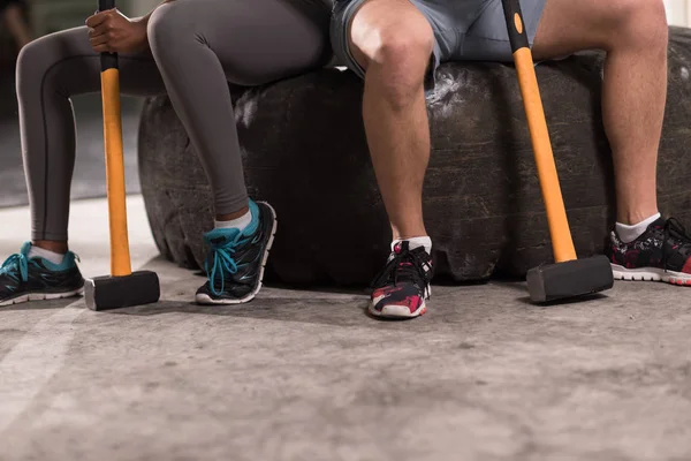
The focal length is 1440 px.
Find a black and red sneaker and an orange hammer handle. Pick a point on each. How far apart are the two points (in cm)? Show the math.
Black and red sneaker: at (403, 284), depth ≈ 260.8 cm
Orange hammer handle: at (115, 174), depth ≈ 279.5 cm
Offset across the image ≈ 58.9 cm
Depth offset = 279.5 - 260.8 = 18.7 cm
Total distance = √(offset across the image² + depth offset²) = √(58.9² + 18.7²) = 61.8 cm
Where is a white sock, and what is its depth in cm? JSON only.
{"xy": [635, 229], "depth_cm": 281.4}
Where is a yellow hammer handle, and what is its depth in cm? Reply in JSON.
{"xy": [544, 157], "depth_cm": 267.6}
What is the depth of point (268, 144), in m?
2.906
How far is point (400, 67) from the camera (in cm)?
261.7
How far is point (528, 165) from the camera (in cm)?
283.0
